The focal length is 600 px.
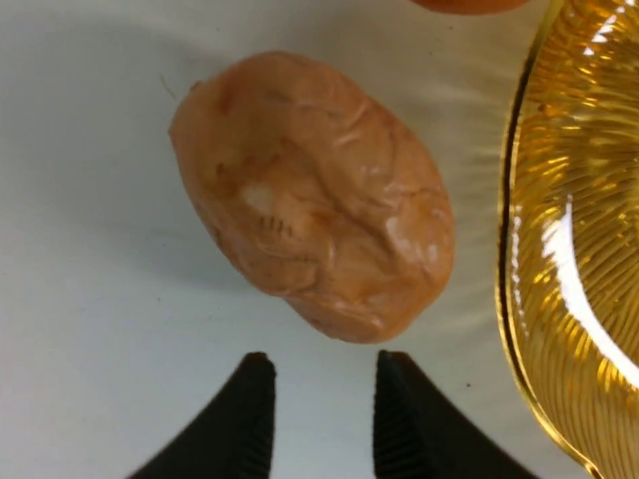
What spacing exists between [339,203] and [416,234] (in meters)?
0.025

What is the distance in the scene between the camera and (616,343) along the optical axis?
0.230 meters

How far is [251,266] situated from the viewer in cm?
16.5

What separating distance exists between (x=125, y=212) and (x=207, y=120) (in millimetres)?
63

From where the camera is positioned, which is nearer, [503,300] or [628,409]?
[503,300]

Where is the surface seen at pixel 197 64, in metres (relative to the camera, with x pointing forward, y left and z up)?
(0.200, 0.041, 0.058)

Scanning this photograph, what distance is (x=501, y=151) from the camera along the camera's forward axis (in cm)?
21.9

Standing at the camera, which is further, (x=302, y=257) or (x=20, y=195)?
(x=20, y=195)

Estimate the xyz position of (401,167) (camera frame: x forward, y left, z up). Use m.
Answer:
(0.159, -0.022, 0.019)

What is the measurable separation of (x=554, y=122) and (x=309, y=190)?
10.8 centimetres

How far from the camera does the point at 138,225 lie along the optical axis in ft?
0.678

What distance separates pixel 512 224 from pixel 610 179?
0.050m

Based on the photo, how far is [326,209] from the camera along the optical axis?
152mm

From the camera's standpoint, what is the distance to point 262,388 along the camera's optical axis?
0.098 m

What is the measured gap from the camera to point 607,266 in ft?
0.746

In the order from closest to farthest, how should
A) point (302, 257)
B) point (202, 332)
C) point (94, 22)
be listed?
1. point (302, 257)
2. point (94, 22)
3. point (202, 332)

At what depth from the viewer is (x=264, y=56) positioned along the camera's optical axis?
6.42 inches

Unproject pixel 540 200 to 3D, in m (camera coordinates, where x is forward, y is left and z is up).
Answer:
(0.213, -0.078, 0.014)

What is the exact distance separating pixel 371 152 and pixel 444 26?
0.264 feet

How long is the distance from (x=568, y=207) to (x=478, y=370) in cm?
7.0

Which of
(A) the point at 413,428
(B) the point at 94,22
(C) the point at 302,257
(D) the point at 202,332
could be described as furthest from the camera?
(D) the point at 202,332

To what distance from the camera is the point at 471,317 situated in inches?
9.02
